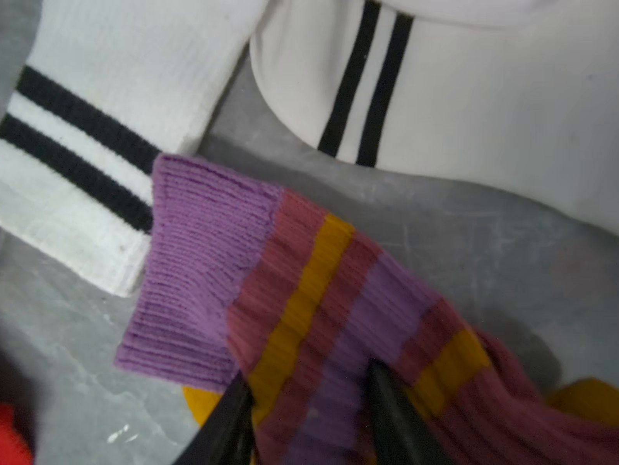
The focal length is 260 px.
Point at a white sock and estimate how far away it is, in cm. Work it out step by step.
Location: (128, 70)
Edge pixels: (24, 69), (195, 149)
Apparent size = sqrt((195 - 24)**2 + (149 - 69)**2) = 189 px
Real size ~ 7.0 cm
Depth = focal length * real size / apparent size = 260 * 7.0 / 189 = 9.6 cm
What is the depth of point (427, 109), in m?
0.08
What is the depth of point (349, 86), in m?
0.08
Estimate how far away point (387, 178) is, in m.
0.09
